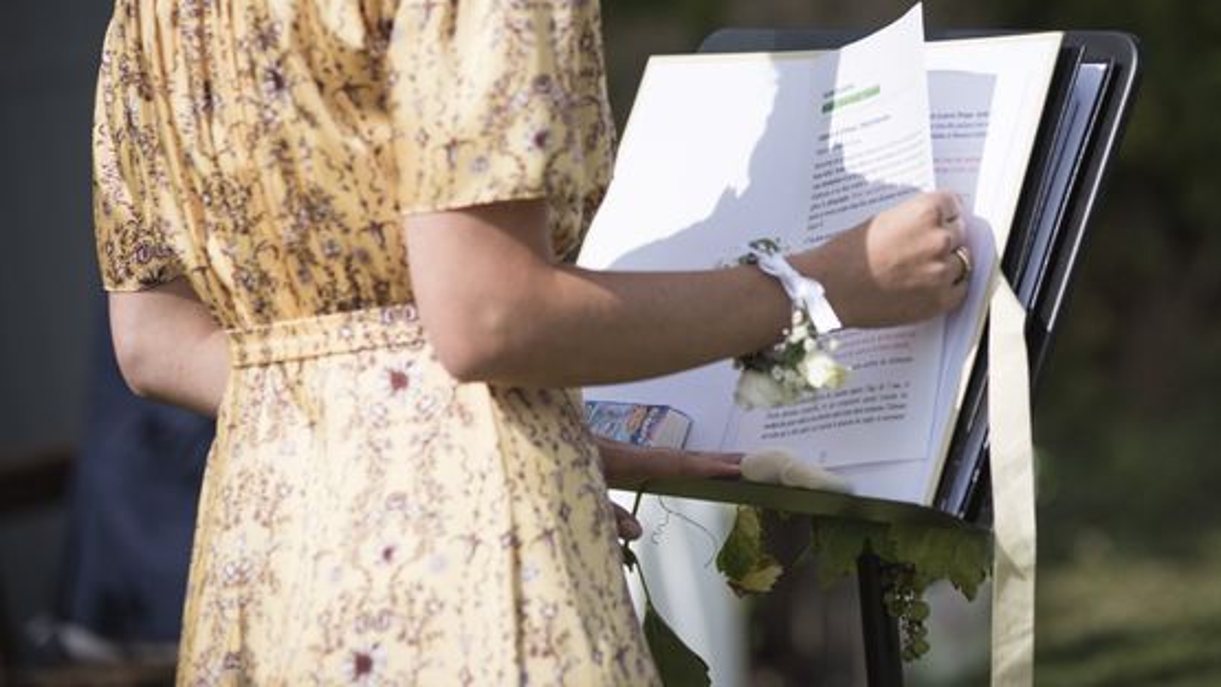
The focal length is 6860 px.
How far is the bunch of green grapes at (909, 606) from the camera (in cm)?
451.4
